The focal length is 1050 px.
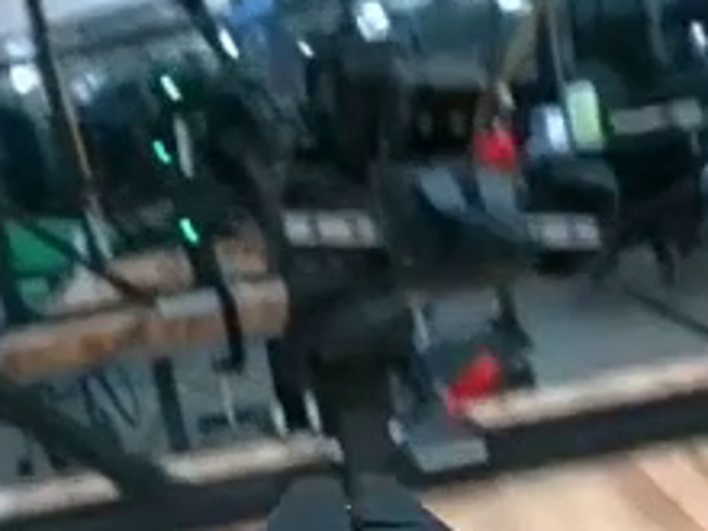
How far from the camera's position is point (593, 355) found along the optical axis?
3.934 metres

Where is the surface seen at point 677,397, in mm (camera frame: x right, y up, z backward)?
(236, -98, -788)

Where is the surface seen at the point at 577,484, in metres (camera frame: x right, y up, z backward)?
(0.147, -0.147, -0.703)

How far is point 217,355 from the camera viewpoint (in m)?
1.693

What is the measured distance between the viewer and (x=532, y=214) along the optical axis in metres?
0.549

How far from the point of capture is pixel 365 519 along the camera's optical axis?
0.093 m

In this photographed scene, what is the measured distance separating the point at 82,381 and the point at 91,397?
35 mm

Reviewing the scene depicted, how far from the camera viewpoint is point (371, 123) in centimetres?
56.7

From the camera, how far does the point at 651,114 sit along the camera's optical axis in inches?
184.10

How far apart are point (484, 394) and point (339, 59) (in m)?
0.368

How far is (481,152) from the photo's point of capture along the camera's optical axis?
0.558m

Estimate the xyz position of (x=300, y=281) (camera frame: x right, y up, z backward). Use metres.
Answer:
(-0.028, -0.009, -0.535)

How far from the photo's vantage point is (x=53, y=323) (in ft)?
5.994

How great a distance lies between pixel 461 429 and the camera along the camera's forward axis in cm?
76.3
